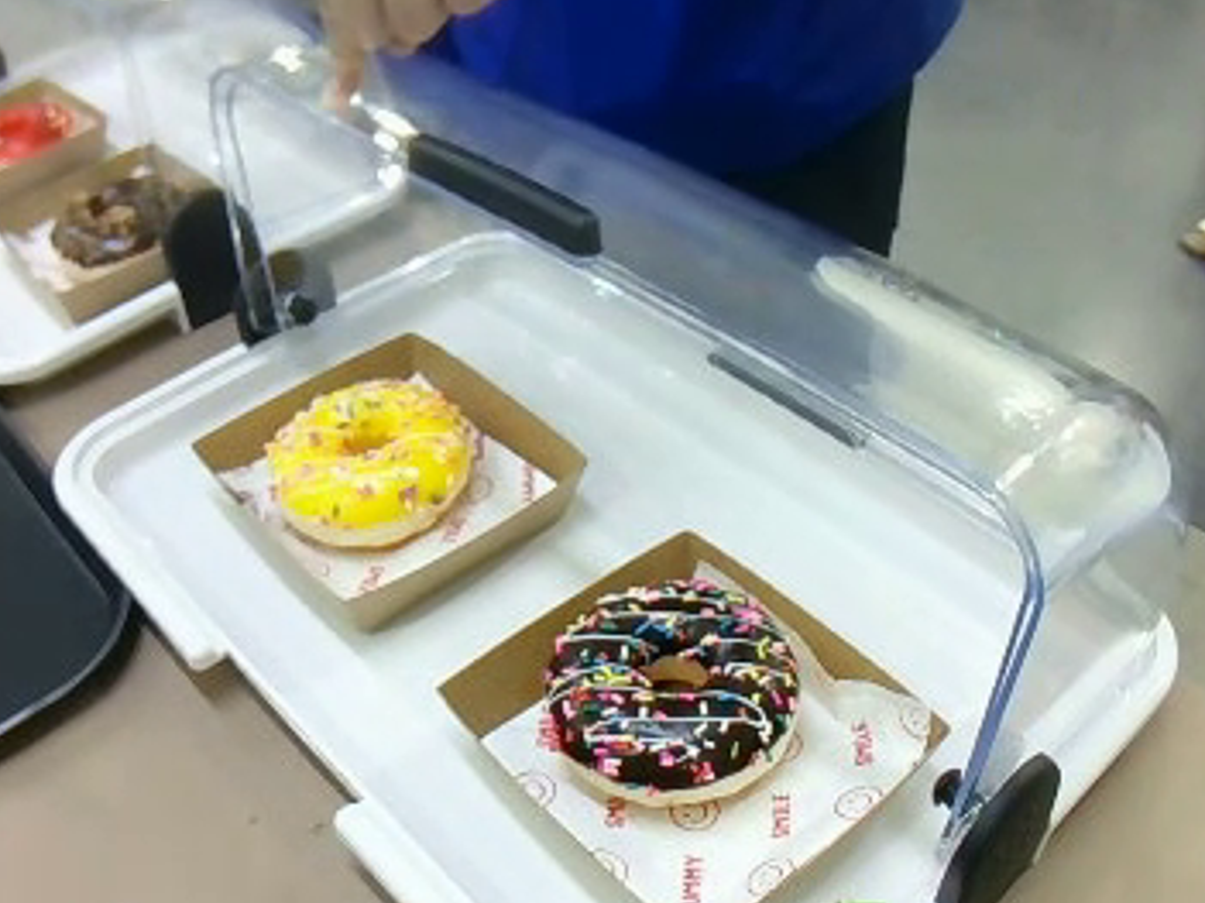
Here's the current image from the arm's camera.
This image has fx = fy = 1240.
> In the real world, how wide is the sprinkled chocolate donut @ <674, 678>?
9.1 cm
